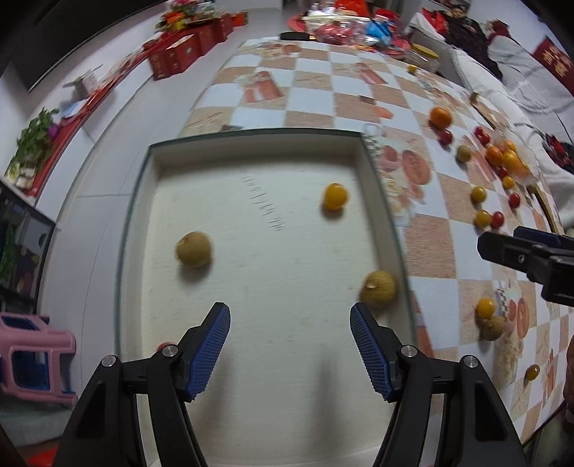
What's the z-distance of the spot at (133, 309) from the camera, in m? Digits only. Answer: 0.140
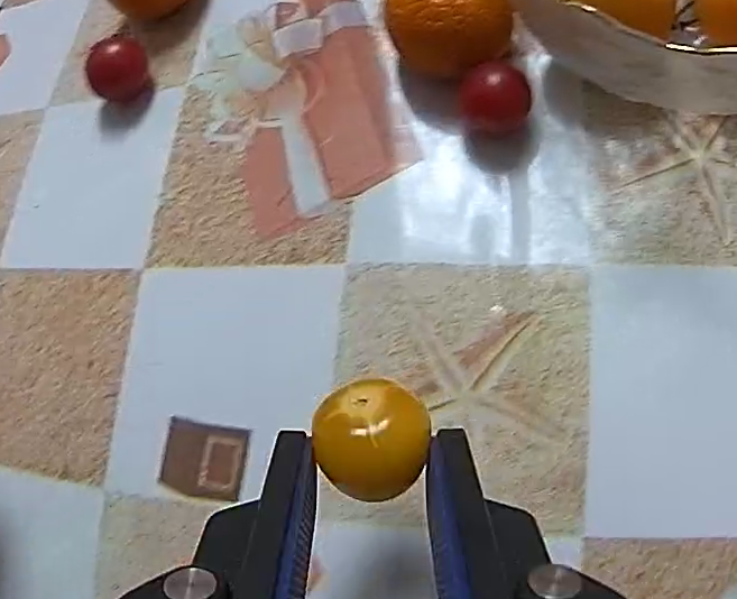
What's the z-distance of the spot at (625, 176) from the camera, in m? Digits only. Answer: 0.169
